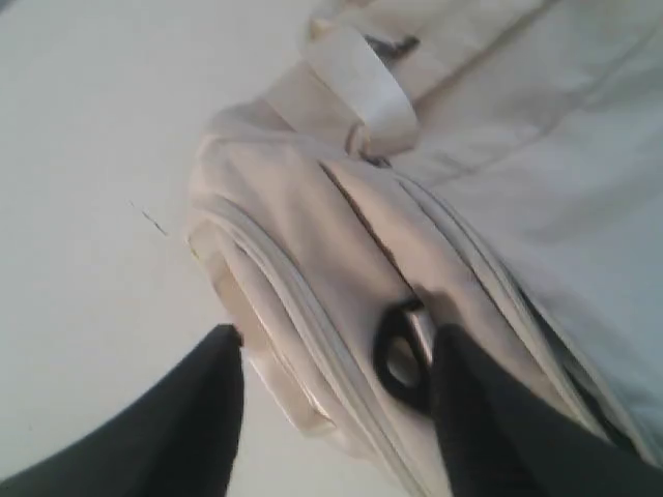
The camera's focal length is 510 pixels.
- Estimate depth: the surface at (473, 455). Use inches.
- 3.5 inches
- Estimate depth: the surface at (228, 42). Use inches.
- 17.7 inches
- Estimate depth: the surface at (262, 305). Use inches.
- 8.6 inches
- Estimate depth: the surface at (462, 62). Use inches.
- 13.3 inches
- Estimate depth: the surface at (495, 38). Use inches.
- 13.3 inches
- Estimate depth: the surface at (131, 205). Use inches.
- 17.0 inches
